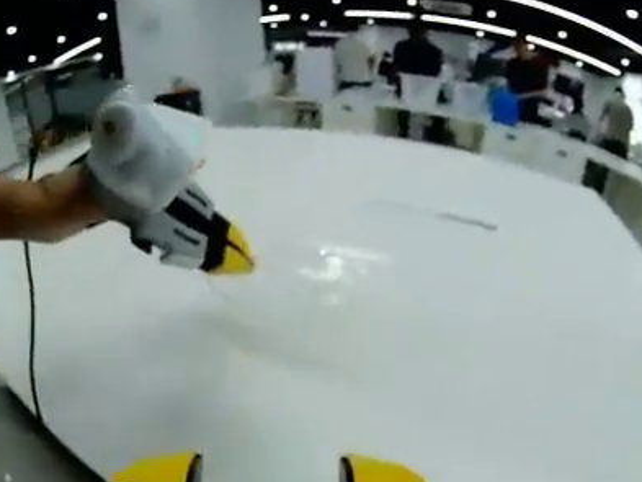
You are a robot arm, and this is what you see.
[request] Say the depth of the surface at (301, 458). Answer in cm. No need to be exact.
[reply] 21 cm
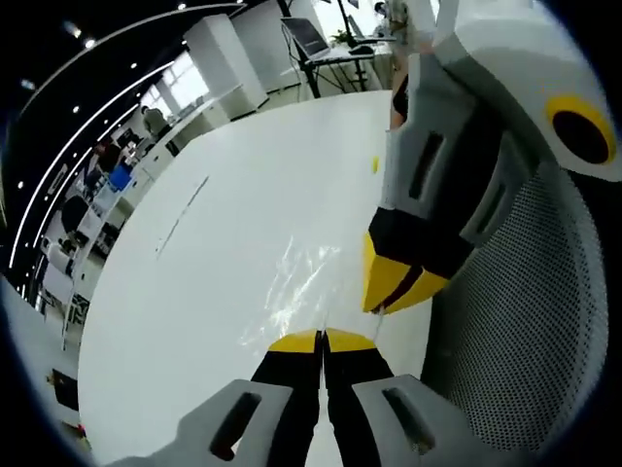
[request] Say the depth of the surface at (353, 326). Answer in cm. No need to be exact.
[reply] 21 cm
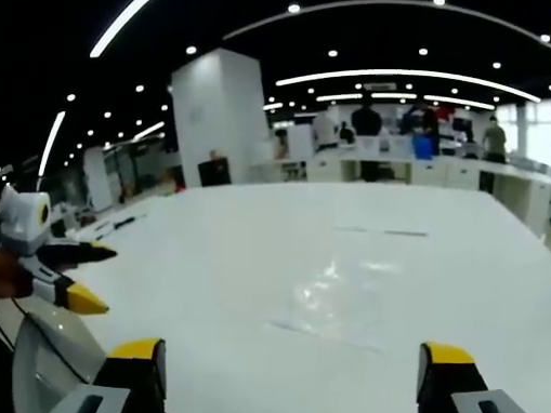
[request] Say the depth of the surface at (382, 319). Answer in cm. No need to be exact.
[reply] 28 cm
